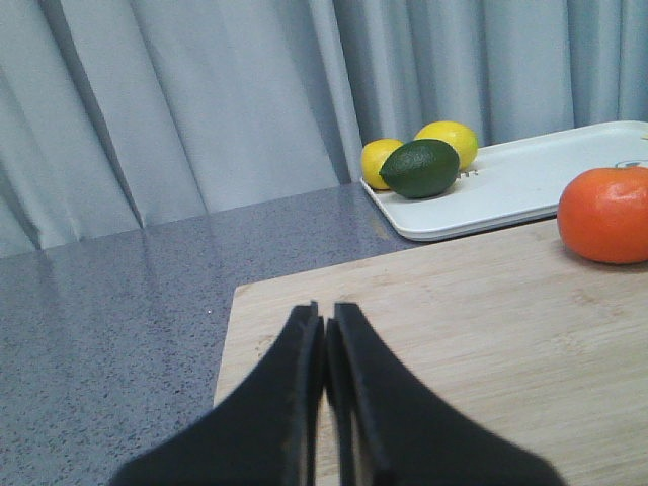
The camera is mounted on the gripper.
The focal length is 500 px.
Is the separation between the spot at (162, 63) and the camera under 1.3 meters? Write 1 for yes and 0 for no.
1

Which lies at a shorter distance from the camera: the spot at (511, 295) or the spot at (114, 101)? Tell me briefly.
the spot at (511, 295)

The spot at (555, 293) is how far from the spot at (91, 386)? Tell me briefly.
Best guess: 0.295 meters.

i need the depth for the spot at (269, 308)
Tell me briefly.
0.341 meters, roughly.

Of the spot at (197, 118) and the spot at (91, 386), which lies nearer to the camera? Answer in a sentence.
The spot at (91, 386) sits closer.

